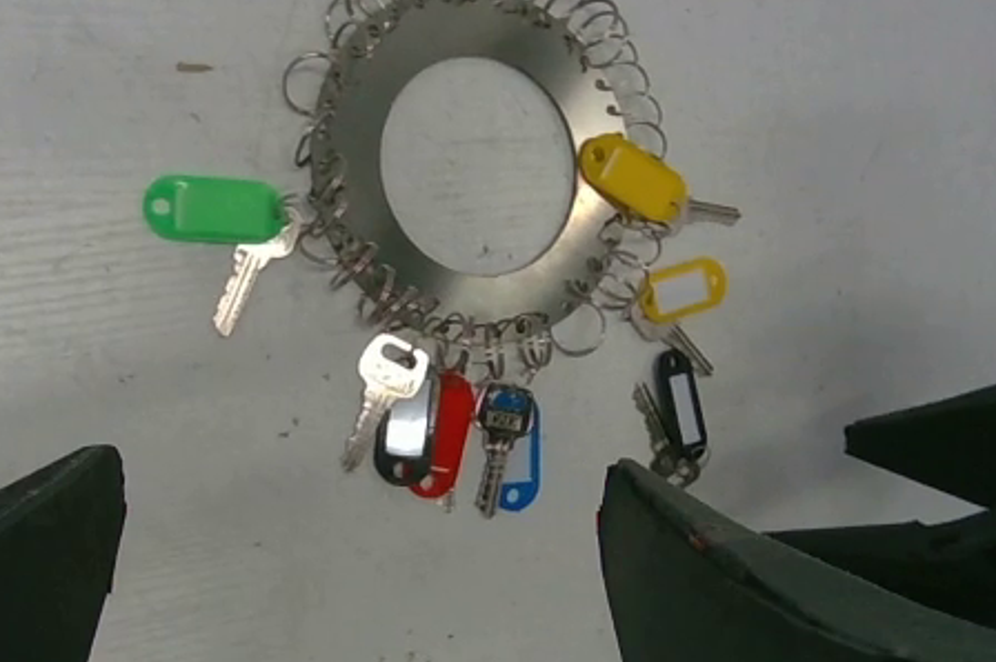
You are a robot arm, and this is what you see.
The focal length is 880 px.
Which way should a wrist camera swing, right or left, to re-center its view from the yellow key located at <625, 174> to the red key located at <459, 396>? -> Left
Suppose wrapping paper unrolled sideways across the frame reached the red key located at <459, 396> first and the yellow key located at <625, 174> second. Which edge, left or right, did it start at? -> Left
